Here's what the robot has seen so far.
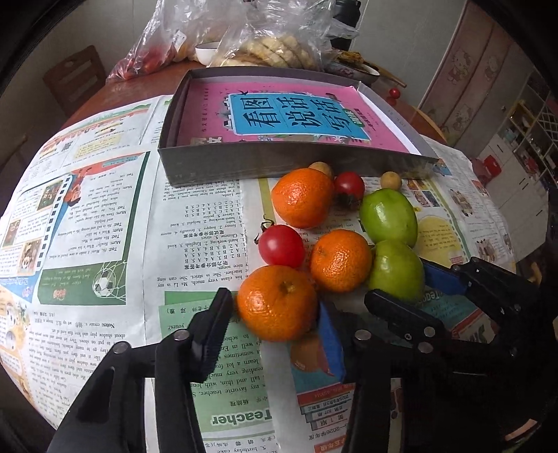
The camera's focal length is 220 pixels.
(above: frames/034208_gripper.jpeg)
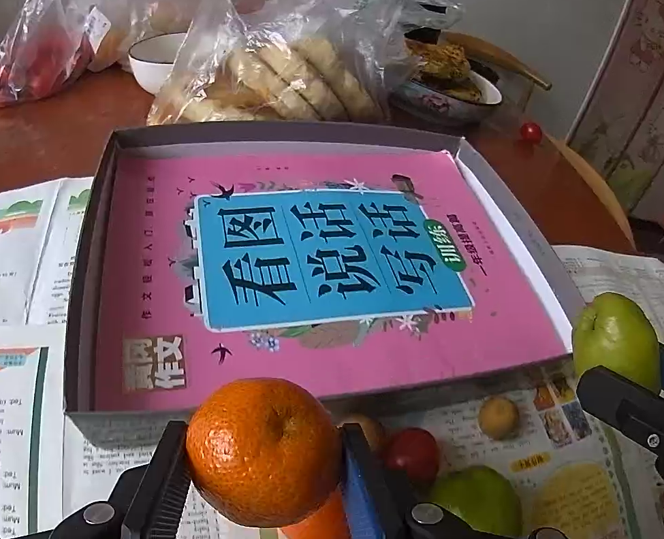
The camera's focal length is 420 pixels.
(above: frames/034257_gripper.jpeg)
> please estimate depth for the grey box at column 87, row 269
around 7.7in
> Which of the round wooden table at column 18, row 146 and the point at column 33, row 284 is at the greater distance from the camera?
the round wooden table at column 18, row 146
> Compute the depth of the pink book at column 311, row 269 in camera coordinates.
around 10.0in
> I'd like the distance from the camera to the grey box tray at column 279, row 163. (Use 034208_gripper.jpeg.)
around 6.7in
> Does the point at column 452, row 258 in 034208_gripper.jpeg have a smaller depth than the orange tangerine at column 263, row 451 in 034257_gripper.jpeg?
no
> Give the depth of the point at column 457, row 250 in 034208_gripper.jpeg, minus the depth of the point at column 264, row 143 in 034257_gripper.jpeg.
-5.7in
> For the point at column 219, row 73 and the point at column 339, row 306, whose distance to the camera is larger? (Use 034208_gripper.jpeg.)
the point at column 219, row 73
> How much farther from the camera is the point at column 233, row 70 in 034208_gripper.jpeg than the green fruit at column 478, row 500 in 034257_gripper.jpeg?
4.1in
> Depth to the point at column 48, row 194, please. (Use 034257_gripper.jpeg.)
around 10.7in
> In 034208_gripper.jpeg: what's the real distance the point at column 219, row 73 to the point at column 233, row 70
around 0.8in
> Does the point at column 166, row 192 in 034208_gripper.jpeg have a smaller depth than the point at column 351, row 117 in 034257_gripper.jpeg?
yes
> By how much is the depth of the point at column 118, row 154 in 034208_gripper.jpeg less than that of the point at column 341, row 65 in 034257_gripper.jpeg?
6.2in
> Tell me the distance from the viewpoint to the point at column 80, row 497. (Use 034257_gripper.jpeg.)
around 5.6in
